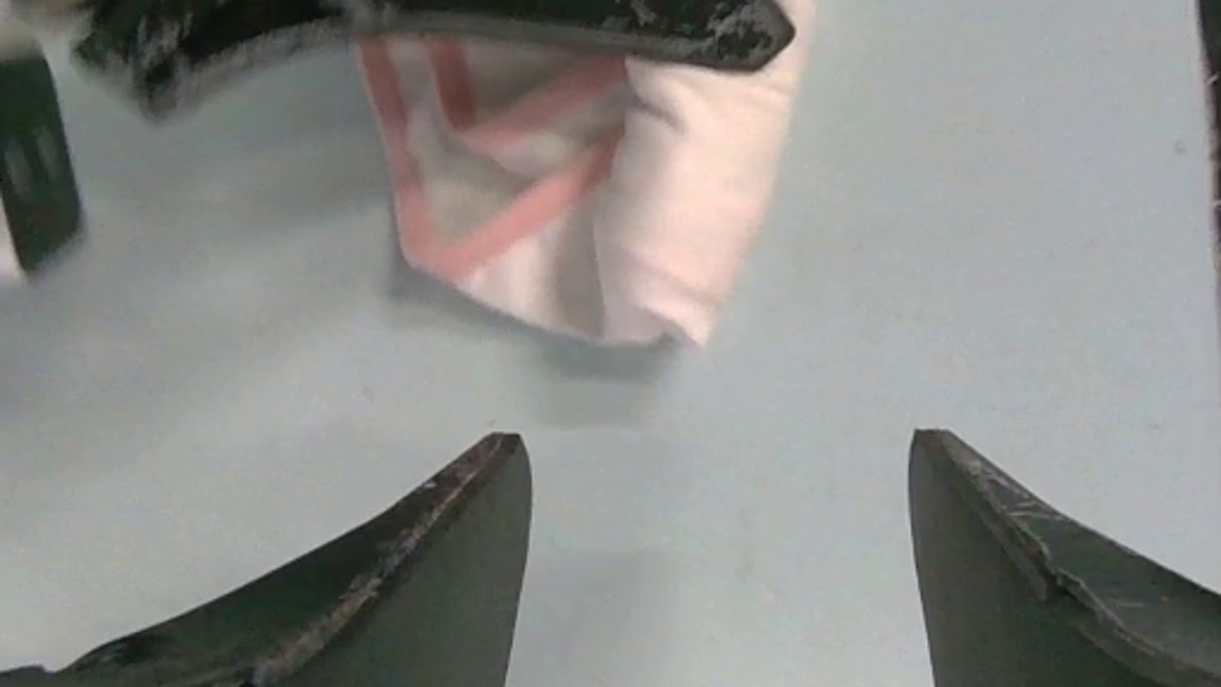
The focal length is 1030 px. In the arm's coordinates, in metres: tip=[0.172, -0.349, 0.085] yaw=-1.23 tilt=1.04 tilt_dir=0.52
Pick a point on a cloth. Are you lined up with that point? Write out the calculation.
Cloth: pixel (583, 165)
Going straight down, the gripper lands at: (826, 466)
Offset right in the picture ≈ -0.051 m
Offset up in the picture ≈ 0.068 m
Picture right, in the arm's axes = (cos(yaw), sin(yaw)) = (cos(-1.23), sin(-1.23)) = (0.334, -0.942)
Picture up, in the arm's axes = (-sin(yaw), cos(yaw)) = (0.942, 0.334)
Move = offset right × picture right + offset up × picture up = -0.051 × (0.334, -0.942) + 0.068 × (0.942, 0.334) = (0.047, 0.071) m
Goal = tip + move = (0.172, -0.349) + (0.047, 0.071) = (0.219, -0.278) m
Distance to move = √(0.047² + 0.071²) = 0.085 m
Lined up (within 0.02 m)? 0.085 ≥ 0.02, so no
